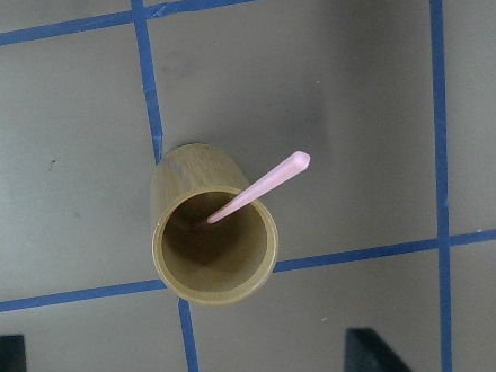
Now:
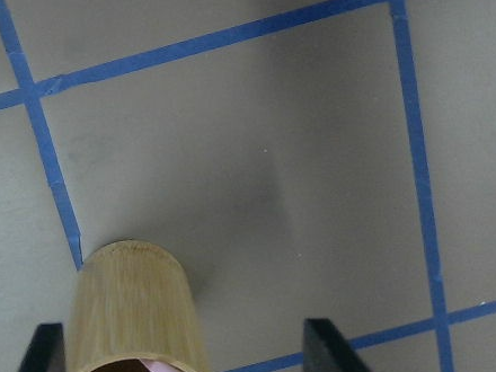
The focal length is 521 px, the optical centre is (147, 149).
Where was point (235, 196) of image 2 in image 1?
[288, 116]
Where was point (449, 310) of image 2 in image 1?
[451, 234]
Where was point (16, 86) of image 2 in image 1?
[129, 8]
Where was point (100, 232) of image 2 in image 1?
[179, 134]
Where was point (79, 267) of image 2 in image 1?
[158, 161]
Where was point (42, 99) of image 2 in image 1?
[148, 21]
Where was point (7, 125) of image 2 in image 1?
[118, 39]
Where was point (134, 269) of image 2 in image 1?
[209, 156]
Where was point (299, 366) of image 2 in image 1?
[322, 267]
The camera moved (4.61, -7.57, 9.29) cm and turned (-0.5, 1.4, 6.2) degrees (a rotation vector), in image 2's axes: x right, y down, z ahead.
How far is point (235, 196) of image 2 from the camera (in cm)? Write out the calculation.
Same point in image 1: (288, 116)
Lens distortion: small
Without the rotation = (288, 116) rotated by (0.5, -1.4, -6.2) degrees = (270, 97)
Shift in y = 97 - 196 = -99 px
Pixels from centre = 97 - 149 = -52 px
Depth = (focal length * move down - pixels from centre * move ahead) / shift = (521 * (-7.57) - (-52) * 9.29) / (-99) = (-3943.97 - (-483.08)) / (-99) = -3460.89 / (-99) = 35.0 cm
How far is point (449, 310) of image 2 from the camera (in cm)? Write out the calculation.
Same point in image 1: (451, 234)
Lens distortion: small
Without the rotation = (451, 234) rotated by (0.5, -1.4, -6.2) degrees = (441, 196)
Shift in y = 196 - 310 = -114 px
Pixels from centre = 196 - 149 = 47 px
Depth = (focal length * move down - pixels from centre * move ahead) / shift = (521 * (-7.57) - 47 * 9.29) / (-114) = (-3943.97 - 436.63) / (-114) = -4380.6 / (-114) = 38.4 cm
